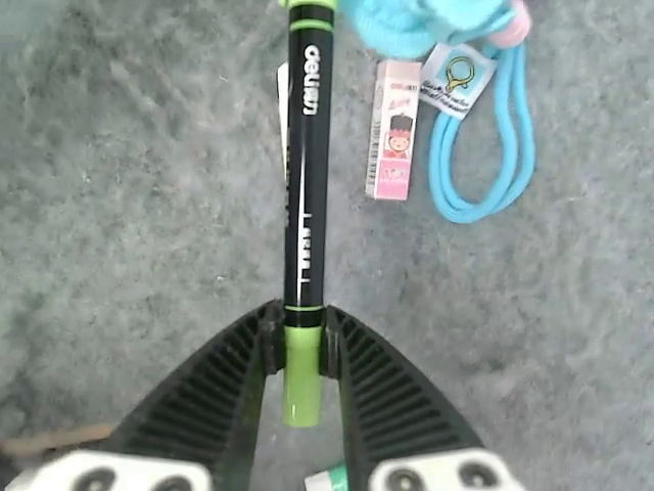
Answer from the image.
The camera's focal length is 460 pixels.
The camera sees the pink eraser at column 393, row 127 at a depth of 204mm.
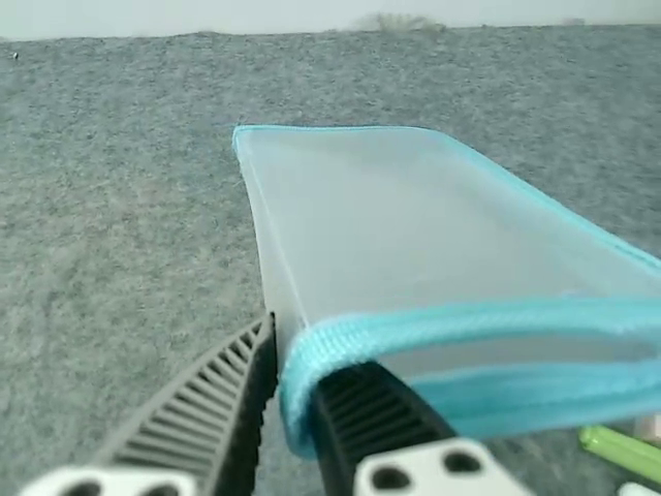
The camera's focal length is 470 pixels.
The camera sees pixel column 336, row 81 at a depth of 334mm.
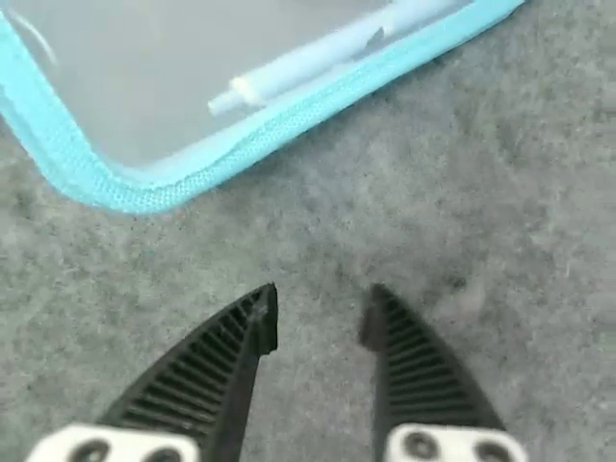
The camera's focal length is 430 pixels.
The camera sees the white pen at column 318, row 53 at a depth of 187mm.
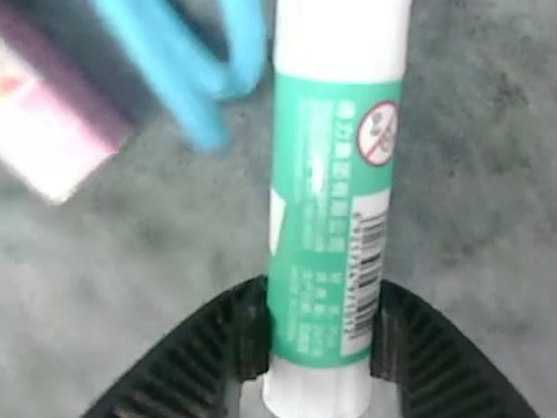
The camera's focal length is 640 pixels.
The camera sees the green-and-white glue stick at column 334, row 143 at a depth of 102mm.
